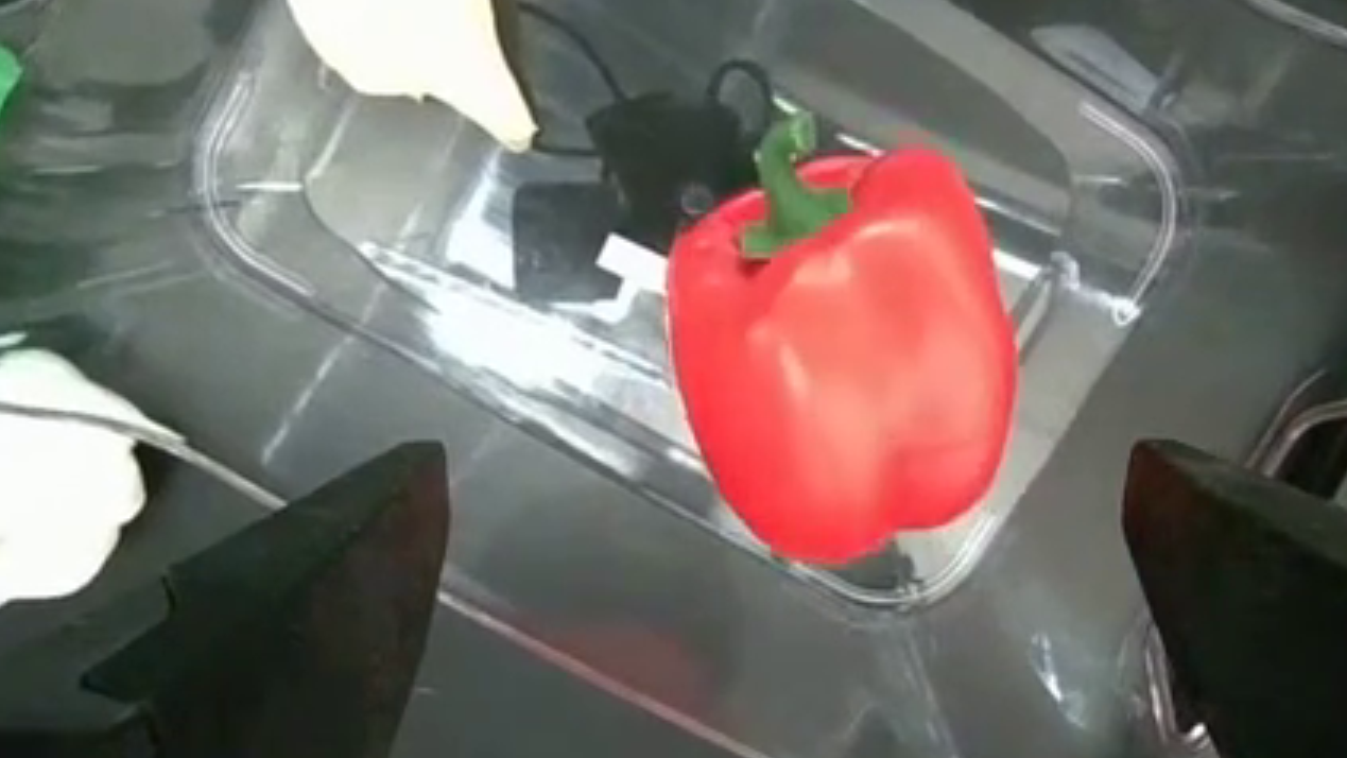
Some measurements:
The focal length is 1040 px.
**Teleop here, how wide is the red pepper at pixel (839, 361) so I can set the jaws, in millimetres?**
69 mm

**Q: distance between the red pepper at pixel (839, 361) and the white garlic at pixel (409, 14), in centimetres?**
12.2 cm

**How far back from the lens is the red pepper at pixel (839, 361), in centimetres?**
19.9 cm

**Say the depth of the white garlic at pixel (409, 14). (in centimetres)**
22.8 cm

